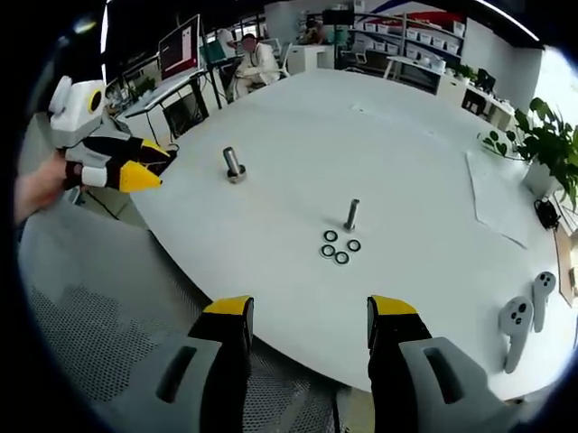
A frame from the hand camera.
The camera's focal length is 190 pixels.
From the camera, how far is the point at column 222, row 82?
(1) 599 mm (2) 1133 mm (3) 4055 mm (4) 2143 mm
(4)
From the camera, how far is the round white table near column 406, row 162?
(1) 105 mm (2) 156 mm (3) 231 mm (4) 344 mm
(4)
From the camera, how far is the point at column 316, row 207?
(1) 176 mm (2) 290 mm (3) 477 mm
(2)
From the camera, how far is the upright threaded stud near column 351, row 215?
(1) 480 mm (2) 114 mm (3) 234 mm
(3)
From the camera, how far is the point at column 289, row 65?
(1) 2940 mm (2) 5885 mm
(1)
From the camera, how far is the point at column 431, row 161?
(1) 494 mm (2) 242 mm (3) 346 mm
(3)
